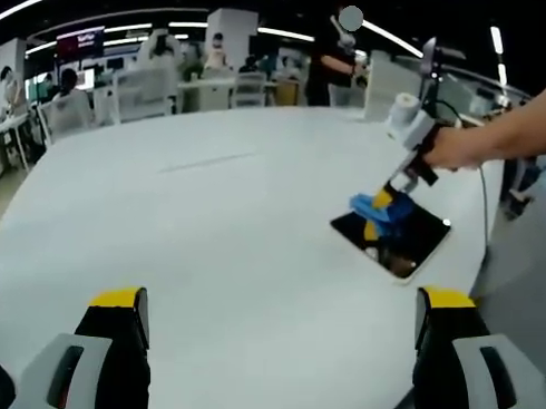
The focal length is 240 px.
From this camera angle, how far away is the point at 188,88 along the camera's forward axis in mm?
2593

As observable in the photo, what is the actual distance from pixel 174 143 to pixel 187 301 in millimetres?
565

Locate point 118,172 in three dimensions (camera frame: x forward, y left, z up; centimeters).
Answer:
(48.5, 37.9, 7.1)

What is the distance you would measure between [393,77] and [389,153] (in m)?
0.748

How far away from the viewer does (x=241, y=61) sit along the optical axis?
4.885 metres

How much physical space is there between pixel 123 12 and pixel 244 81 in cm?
384.2

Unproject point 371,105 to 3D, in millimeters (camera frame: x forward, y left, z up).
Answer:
(1135, -546, 537)

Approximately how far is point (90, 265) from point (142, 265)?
8.4 centimetres

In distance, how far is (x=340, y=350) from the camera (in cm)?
20.1

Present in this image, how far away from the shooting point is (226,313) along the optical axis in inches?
9.22

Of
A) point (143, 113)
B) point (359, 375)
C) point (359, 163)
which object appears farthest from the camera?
point (143, 113)

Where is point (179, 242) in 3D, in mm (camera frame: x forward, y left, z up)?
(320, 134, -57)

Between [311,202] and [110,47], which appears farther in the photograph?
[110,47]

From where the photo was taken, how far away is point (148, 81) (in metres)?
1.471

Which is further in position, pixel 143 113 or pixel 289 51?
pixel 289 51

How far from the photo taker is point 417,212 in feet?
1.400

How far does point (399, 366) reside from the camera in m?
0.176

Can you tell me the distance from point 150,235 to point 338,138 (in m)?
0.727

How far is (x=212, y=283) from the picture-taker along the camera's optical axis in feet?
0.879

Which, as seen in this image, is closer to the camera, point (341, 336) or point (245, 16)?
point (341, 336)

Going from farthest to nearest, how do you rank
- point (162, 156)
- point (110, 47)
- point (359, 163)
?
1. point (110, 47)
2. point (359, 163)
3. point (162, 156)

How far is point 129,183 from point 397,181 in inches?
20.65

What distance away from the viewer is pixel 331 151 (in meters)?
0.703
